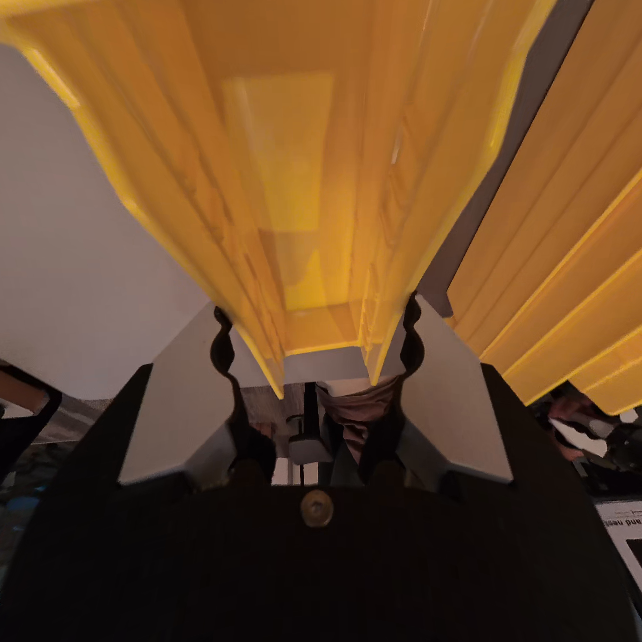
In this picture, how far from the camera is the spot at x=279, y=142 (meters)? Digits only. 0.168
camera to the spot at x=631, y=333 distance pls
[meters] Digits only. 0.130
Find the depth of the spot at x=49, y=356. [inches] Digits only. 14.4
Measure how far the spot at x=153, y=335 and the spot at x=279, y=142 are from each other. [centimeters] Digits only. 29.2
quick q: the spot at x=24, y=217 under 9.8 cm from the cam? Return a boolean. False
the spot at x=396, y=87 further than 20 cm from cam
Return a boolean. False
